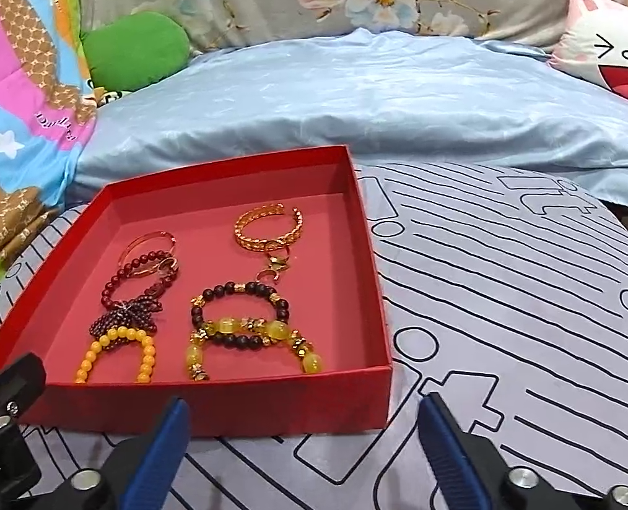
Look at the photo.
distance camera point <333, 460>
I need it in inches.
6 inches
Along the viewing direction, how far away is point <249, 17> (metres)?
1.03 metres
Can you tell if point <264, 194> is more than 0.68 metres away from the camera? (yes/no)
no
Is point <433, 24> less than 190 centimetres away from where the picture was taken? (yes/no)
yes
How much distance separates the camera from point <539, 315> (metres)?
0.21 metres
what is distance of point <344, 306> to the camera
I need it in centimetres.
24 centimetres
